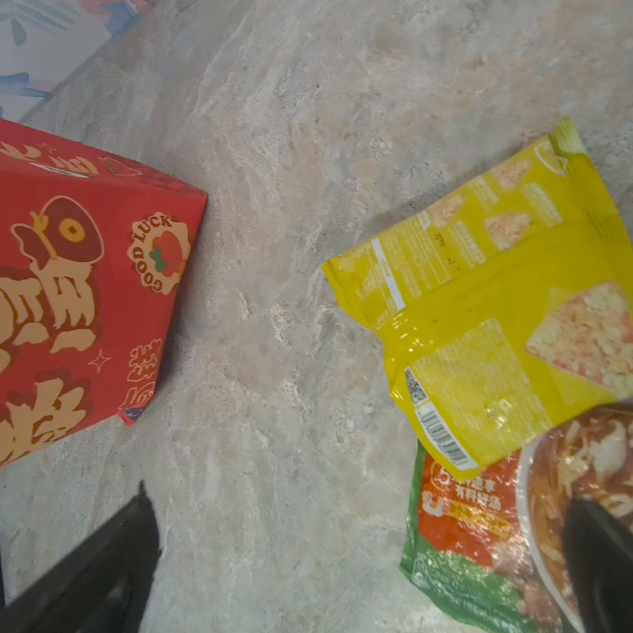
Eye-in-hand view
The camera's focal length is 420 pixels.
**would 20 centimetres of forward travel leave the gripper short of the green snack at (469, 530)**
no

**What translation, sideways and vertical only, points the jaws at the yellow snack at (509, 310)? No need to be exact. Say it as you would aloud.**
six centimetres right, zero centimetres up

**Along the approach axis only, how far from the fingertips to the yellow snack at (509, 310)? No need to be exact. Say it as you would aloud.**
eight centimetres

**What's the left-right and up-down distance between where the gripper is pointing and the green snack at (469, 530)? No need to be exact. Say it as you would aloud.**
five centimetres right, ten centimetres down

